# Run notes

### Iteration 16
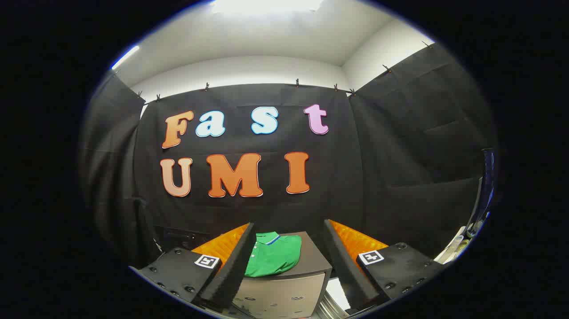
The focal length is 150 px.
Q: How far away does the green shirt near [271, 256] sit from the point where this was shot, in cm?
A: 39.2 cm.
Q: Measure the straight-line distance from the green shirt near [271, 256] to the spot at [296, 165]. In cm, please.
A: 78.3 cm.

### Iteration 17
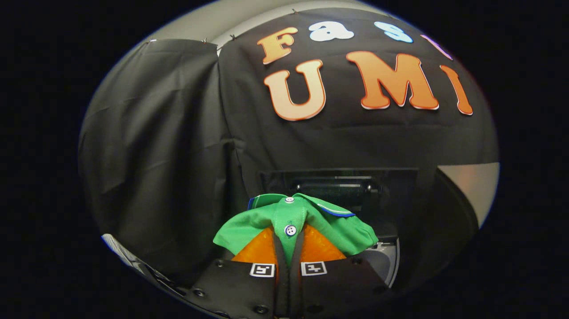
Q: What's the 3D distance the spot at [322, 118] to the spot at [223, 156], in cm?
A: 55.8 cm.

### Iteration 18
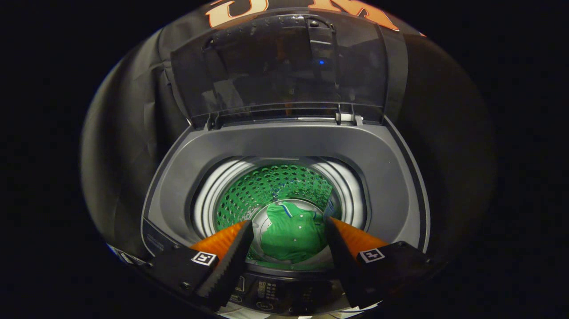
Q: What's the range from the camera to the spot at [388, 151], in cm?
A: 16.1 cm.

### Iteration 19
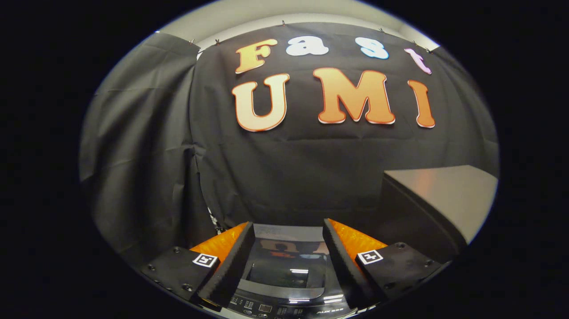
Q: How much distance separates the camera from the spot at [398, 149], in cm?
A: 55.1 cm.
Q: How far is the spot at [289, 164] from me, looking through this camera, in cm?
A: 68.5 cm.
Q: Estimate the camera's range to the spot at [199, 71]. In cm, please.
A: 66.3 cm.
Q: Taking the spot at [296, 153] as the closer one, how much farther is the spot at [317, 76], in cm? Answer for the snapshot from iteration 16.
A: 71.7 cm.
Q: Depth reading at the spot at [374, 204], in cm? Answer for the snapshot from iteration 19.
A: 62.7 cm.
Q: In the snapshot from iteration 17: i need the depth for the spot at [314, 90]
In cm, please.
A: 56.7 cm.
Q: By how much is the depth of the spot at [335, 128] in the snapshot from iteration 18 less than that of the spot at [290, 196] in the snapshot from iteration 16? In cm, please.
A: 85.3 cm.
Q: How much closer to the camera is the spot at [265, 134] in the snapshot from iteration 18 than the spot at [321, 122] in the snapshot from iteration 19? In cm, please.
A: 40.2 cm.
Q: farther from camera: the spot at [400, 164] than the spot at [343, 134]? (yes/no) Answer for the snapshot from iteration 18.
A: No.
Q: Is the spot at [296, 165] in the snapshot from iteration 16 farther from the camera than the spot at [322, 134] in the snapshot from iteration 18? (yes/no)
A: Yes.
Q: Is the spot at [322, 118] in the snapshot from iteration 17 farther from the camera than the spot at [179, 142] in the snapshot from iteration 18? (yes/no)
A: Yes.
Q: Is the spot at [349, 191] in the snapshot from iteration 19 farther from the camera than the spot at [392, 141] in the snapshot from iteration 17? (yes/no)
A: Yes.
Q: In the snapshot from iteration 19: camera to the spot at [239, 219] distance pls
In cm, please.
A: 84.1 cm.
